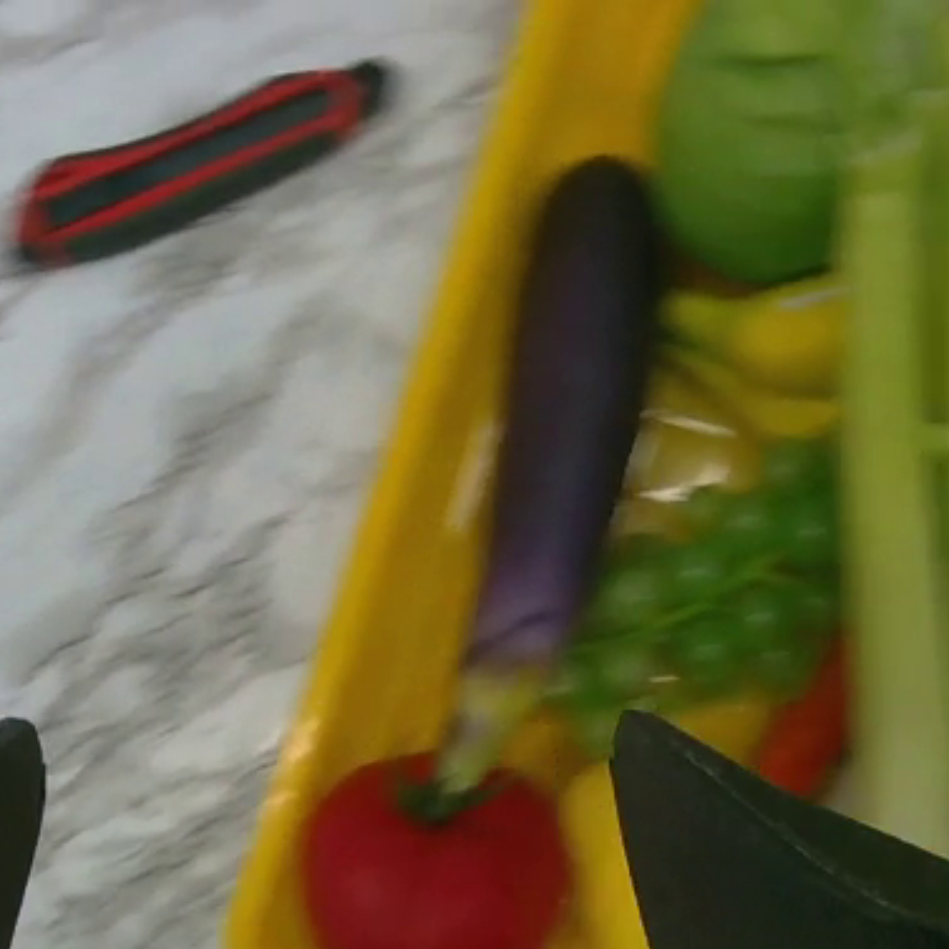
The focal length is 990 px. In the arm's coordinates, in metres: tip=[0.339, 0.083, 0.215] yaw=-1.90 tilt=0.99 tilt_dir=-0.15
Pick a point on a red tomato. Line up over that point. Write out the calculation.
Red tomato: pixel (434, 892)
Going straight down, the gripper lands at: (469, 722)
Error right in the picture: about -0.008 m
Error up in the picture: about -0.046 m
Picture right, in the arm's axes = (cos(yaw), sin(yaw)) = (cos(-1.90), sin(-1.90)) = (-0.323, -0.946)
Picture up, in the arm's axes = (-sin(yaw), cos(yaw)) = (0.946, -0.323)
Move = error right * picture right + error up * picture up = -0.008 * (-0.323, -0.946) + (-0.046) * (0.946, -0.323) = (-0.041, 0.022) m
Goal = tip + move = (0.339, 0.083) + (-0.041, 0.022) = (0.298, 0.105) m
Length of the move = sqrt((-0.041)^2 + 0.022^2) = 0.047 m
Lined up to begin with (within 0.02 m)? 0.047 >= 0.02, so no
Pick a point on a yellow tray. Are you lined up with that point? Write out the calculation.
Yellow tray: pixel (409, 633)
Going straight down, the gripper lands at: (469, 722)
Error right in the picture: about -0.023 m
Error up in the picture: about 0.028 m
Picture right, in the arm's axes = (cos(yaw), sin(yaw)) = (cos(-1.90), sin(-1.90)) = (-0.323, -0.946)
Picture up, in the arm's axes = (-sin(yaw), cos(yaw)) = (0.946, -0.323)
Move = error right * picture right + error up * picture up = -0.023 * (-0.323, -0.946) + 0.028 * (0.946, -0.323) = (0.034, 0.013) m
Goal = tip + move = (0.339, 0.083) + (0.034, 0.013) = (0.373, 0.096) m
Length of the move = sqrt(0.034^2 + 0.013^2) = 0.036 m
Lined up (within 0.02 m)? 0.036 >= 0.02, so no
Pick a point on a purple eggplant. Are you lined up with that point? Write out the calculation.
Purple eggplant: pixel (560, 406)
Going straight down, the gripper lands at: (469, 722)
Error right in the picture: about 0.028 m
Error up in the picture: about 0.092 m
Picture right, in the arm's axes = (cos(yaw), sin(yaw)) = (cos(-1.90), sin(-1.90)) = (-0.323, -0.946)
Picture up, in the arm's axes = (-sin(yaw), cos(yaw)) = (0.946, -0.323)
Move = error right * picture right + error up * picture up = 0.028 * (-0.323, -0.946) + 0.092 * (0.946, -0.323) = (0.078, -0.056) m
Goal = tip + move = (0.339, 0.083) + (0.078, -0.056) = (0.417, 0.027) m
Length of the move = sqrt(0.078^2 + (-0.056)^2) = 0.096 m
Lined up (within 0.02 m)? 0.096 >= 0.02, so no
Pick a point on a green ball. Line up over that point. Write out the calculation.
Green ball: pixel (761, 129)
Going straight down, the gripper lands at: (469, 722)
Error right in the picture: about 0.083 m
Error up in the picture: about 0.150 m
Picture right, in the arm's axes = (cos(yaw), sin(yaw)) = (cos(-1.90), sin(-1.90)) = (-0.323, -0.946)
Picture up, in the arm's axes = (-sin(yaw), cos(yaw)) = (0.946, -0.323)
Move = error right * picture right + error up * picture up = 0.083 * (-0.323, -0.946) + 0.150 * (0.946, -0.323) = (0.115, -0.127) m
Goal = tip + move = (0.339, 0.083) + (0.115, -0.127) = (0.454, -0.044) m
Length of the move = sqrt(0.115^2 + (-0.127)^2) = 0.171 m
Lined up to begin with (within 0.02 m)? 0.171 >= 0.02, so no
